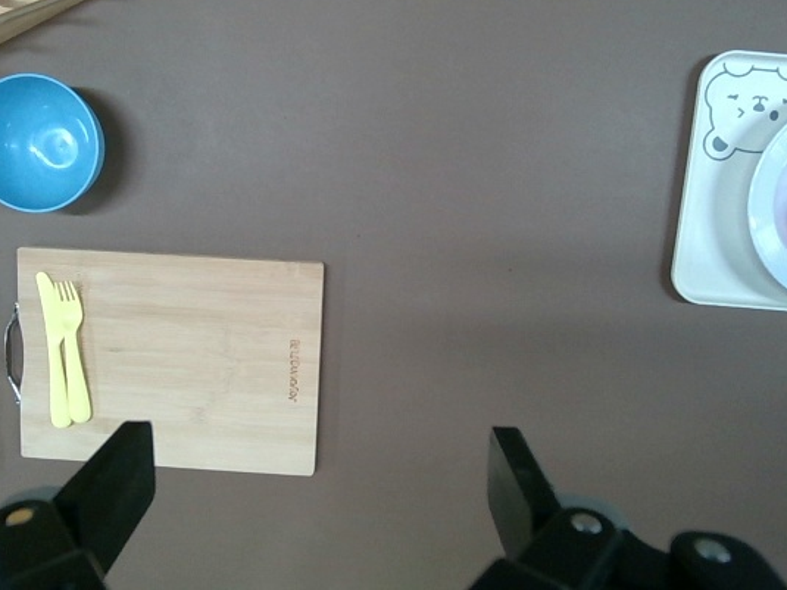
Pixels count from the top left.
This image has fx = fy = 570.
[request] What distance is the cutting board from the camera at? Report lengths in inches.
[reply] 24.2
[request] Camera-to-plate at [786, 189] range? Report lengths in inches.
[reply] 23.6
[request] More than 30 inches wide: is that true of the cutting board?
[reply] No
